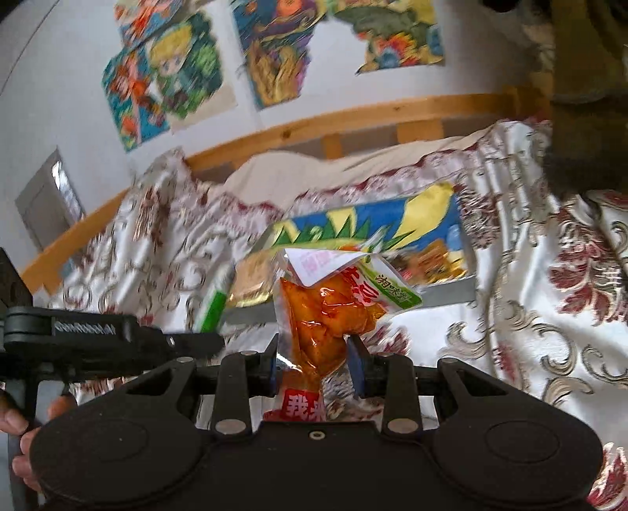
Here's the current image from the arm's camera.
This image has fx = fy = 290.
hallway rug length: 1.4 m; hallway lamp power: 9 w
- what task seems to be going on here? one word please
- grasping
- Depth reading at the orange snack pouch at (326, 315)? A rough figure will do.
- 139 millimetres
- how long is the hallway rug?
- the hallway rug is 1.4 m long.
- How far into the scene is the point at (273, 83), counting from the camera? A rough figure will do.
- 677 millimetres
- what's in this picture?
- a black gripper holds a clear packet of orange-red food over a bed with a patterned cover, with a colorful box of other items behind it and bright pictures on the wall.
